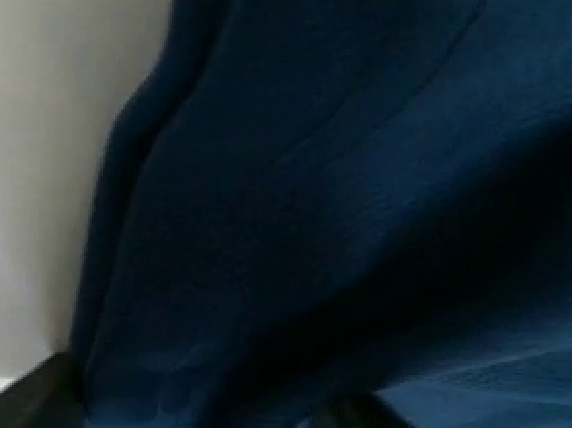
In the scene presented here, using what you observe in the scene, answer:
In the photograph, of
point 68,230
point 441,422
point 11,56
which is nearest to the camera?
point 11,56

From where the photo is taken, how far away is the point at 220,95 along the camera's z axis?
89 millimetres

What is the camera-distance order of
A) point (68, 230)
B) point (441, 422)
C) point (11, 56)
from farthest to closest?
point (441, 422), point (68, 230), point (11, 56)

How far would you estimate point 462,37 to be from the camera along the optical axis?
0.086 meters

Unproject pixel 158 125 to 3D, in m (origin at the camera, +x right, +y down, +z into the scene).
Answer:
(-0.015, -0.010, 0.094)

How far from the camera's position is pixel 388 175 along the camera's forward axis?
10.3 centimetres

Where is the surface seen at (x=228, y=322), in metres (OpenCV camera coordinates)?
(-0.009, 0.017, 0.122)

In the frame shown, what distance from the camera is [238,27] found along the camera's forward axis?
8.2 cm

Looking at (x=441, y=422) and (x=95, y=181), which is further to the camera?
(x=441, y=422)

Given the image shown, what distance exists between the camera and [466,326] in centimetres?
11.8

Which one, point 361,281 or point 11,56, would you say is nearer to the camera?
point 11,56

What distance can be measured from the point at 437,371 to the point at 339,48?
0.196 feet

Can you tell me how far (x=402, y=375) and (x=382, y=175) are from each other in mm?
38

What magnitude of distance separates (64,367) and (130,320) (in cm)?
2.1

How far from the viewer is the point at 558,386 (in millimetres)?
140

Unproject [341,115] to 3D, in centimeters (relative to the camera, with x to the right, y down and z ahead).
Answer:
(0.6, -1.1, 9.3)

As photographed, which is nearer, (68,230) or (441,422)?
(68,230)

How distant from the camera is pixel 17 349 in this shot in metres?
0.136

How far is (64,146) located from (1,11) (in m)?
0.021

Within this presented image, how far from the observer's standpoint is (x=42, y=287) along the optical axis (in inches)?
4.76

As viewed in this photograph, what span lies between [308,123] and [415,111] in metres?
0.012

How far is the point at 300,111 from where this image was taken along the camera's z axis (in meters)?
0.092
